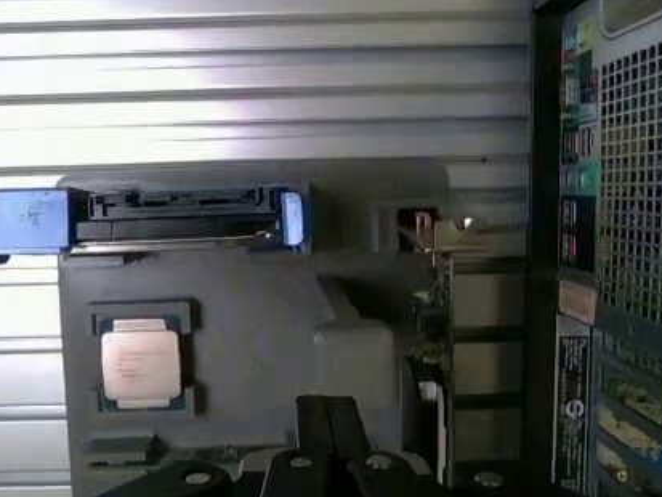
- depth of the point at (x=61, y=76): 33.3 centimeters
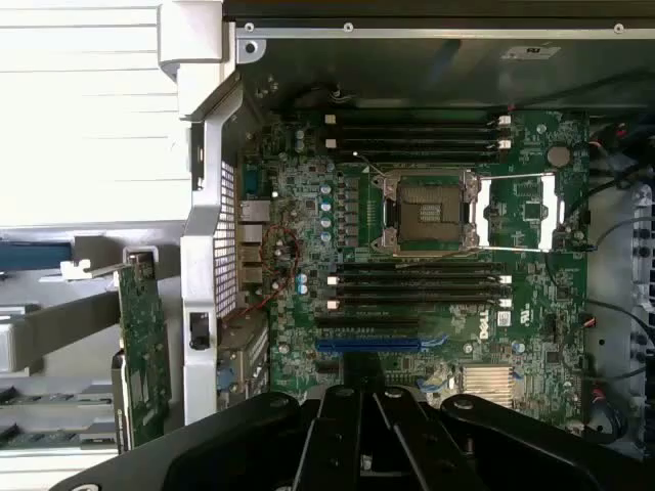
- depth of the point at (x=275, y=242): 35.9 centimeters
